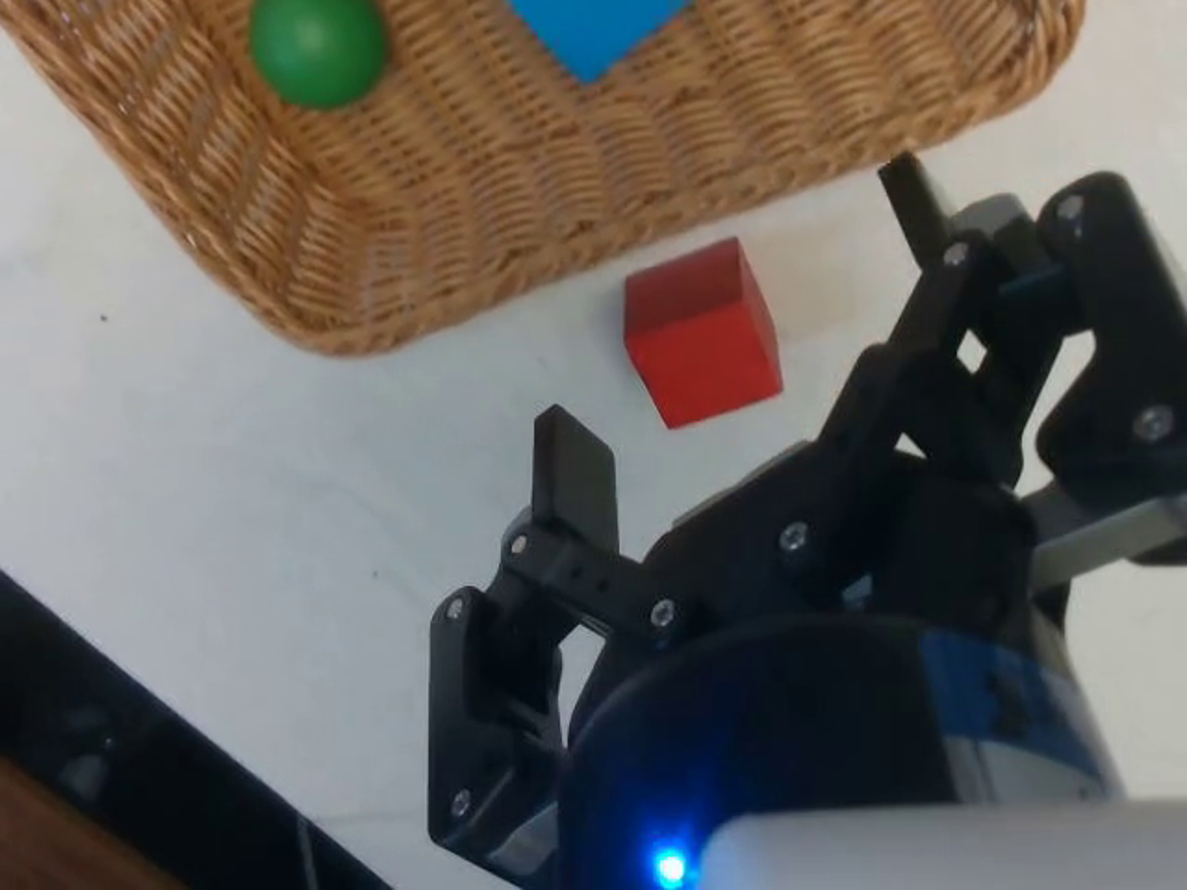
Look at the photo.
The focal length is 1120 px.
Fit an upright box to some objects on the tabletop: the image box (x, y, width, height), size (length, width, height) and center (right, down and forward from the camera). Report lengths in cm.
1. red cube: [625, 239, 158, 189], [5.2, 4.8, 4.9], [4.5, -4.8, 45.1] cm

